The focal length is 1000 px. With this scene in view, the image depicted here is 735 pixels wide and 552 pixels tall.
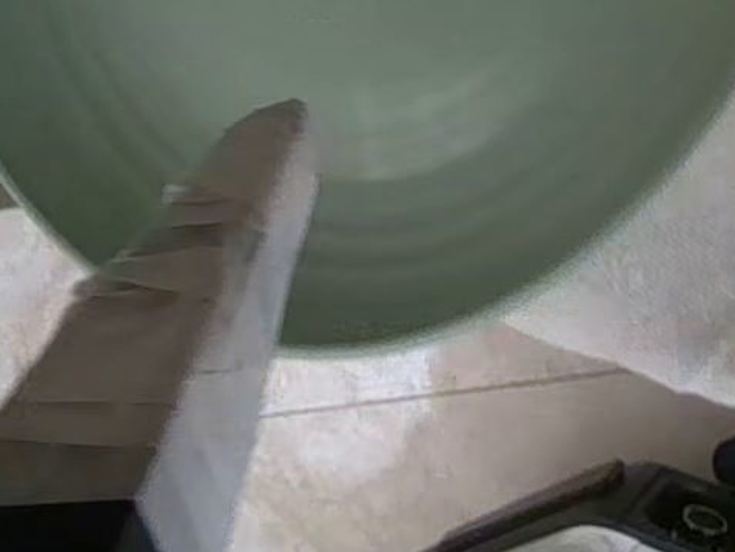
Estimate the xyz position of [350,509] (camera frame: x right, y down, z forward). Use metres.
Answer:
(-0.010, 0.201, 0.897)

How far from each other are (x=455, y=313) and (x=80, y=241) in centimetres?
8.5

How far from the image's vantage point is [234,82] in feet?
0.680

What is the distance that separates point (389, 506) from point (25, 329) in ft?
1.464

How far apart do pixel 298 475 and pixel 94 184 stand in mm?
724

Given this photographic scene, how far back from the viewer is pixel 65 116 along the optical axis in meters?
0.226

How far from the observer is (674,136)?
5.84 inches

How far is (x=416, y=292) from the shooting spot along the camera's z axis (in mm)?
182

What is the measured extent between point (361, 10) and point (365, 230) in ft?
0.137

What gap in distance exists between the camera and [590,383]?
0.734 metres

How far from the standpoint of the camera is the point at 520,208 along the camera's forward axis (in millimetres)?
172

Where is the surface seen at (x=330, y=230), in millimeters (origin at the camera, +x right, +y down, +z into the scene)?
(-6, -9, 197)

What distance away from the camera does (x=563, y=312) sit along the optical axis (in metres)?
0.196

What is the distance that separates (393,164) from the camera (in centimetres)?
18.9

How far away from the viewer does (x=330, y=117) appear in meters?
0.196

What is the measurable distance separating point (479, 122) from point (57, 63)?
10.2 cm

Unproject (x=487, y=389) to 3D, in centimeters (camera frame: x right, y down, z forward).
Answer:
(9.7, 8.8, 78.5)
